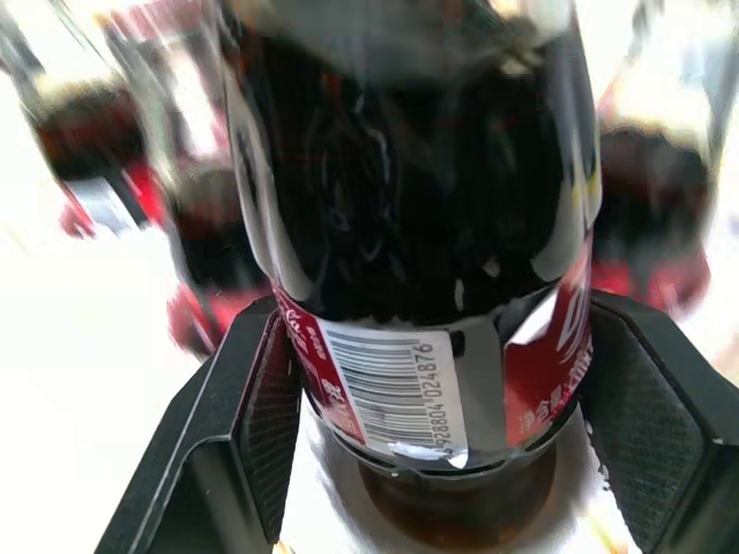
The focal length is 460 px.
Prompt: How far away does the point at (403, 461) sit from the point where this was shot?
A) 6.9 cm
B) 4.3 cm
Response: A

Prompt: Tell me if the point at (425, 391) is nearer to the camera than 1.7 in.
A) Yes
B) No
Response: B

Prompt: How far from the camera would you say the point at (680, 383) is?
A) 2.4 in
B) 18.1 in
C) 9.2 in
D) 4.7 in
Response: A

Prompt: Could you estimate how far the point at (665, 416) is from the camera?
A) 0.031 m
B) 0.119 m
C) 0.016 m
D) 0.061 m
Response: D

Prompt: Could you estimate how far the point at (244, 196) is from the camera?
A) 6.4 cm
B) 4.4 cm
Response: A

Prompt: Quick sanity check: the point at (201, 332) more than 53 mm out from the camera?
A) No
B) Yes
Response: B

